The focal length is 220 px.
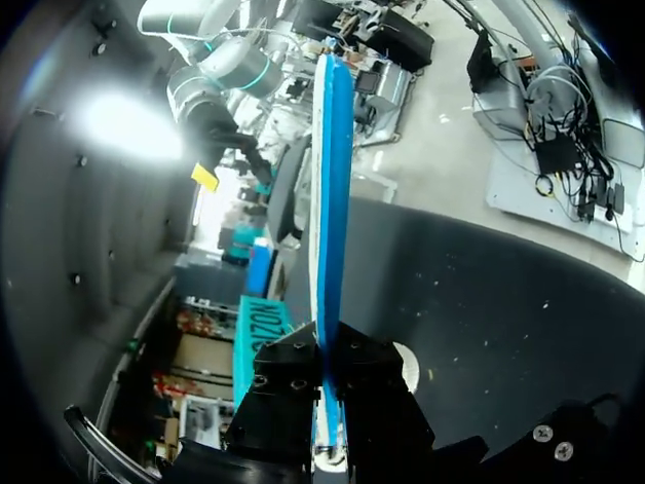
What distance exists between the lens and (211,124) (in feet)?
0.83

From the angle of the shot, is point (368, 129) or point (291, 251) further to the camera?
point (368, 129)

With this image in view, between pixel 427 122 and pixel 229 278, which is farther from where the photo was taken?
pixel 229 278

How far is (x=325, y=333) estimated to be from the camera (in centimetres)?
8.5

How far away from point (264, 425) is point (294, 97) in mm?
3762

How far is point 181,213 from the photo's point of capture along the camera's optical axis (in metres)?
4.38

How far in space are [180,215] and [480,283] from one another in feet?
18.28

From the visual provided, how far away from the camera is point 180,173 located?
161.45 inches

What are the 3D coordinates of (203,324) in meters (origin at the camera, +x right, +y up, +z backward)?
(-2.353, -1.607, -3.611)

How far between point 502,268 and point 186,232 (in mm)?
5612

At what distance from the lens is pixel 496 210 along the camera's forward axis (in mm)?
712

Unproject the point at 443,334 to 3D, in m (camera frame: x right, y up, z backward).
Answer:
(0.123, -0.094, -0.183)

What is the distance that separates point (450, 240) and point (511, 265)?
0.264 feet

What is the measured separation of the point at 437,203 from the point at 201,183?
1170mm

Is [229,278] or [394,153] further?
[229,278]

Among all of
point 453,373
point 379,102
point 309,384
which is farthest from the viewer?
point 379,102

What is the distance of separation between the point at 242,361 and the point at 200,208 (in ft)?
16.00

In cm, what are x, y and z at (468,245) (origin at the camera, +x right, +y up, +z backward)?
(14.6, -0.2, -18.2)

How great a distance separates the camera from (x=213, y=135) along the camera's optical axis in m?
0.26

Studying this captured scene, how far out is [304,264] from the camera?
648 millimetres

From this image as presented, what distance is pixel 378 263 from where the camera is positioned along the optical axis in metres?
0.32

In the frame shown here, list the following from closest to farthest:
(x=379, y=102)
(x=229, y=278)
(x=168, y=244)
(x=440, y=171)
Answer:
(x=440, y=171) < (x=379, y=102) < (x=229, y=278) < (x=168, y=244)

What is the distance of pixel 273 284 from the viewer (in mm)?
1482
